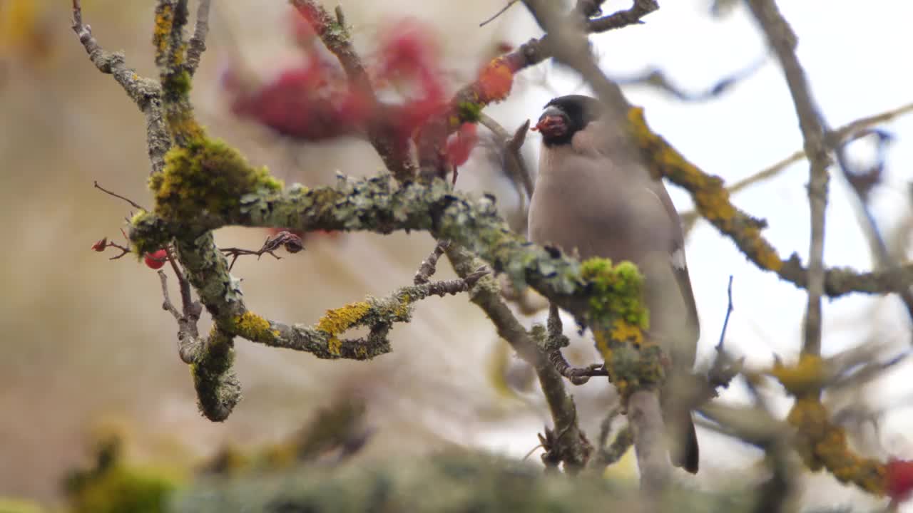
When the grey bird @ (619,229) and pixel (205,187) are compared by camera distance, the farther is the grey bird @ (619,229).
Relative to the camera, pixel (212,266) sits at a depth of 33.7 cm.
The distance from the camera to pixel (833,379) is 30.8 cm.
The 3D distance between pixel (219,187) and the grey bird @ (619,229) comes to 17.7 cm.
